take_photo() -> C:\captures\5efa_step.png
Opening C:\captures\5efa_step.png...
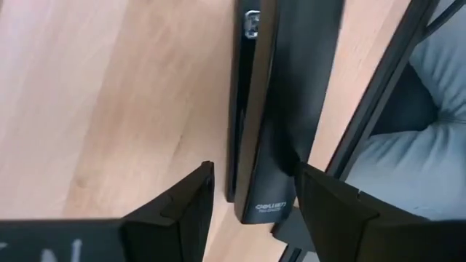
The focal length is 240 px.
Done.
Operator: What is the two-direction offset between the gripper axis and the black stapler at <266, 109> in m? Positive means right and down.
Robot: (+0.002, -0.032)
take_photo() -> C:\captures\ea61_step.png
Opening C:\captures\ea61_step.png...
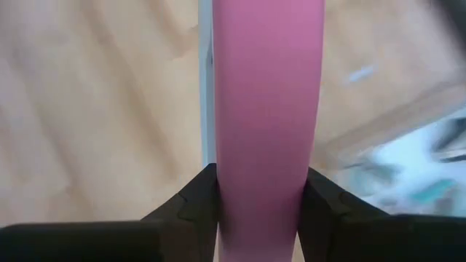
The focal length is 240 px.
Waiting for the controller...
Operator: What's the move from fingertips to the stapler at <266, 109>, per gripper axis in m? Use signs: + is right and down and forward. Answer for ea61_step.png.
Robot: (+0.001, -0.036, -0.022)
